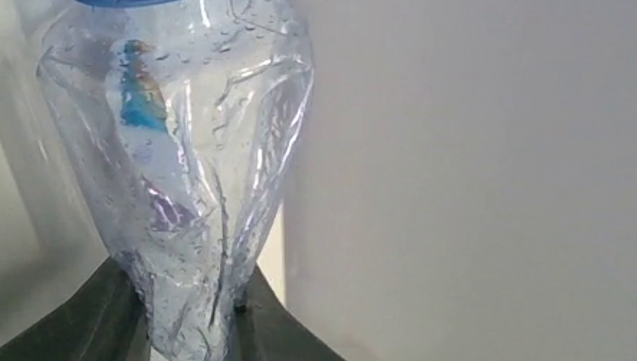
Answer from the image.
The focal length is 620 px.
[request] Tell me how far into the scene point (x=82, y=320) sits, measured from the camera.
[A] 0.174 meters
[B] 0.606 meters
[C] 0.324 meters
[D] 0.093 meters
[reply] [D] 0.093 meters
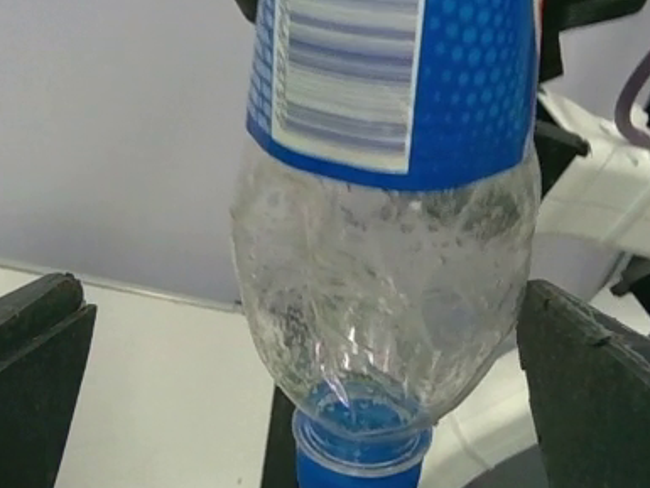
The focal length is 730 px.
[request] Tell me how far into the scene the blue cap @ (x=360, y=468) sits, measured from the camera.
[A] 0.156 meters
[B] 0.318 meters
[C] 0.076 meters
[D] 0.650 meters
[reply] [A] 0.156 meters
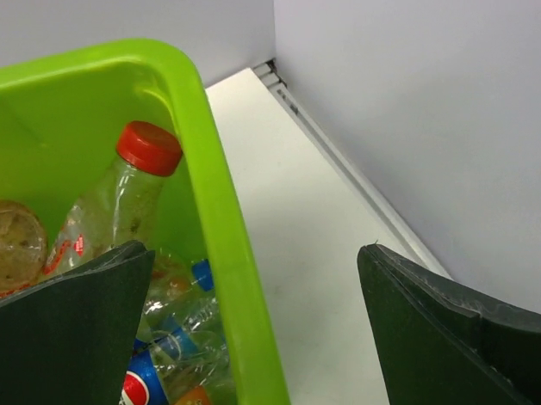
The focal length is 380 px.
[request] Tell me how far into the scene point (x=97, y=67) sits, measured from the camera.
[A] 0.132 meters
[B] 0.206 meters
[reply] [B] 0.206 meters
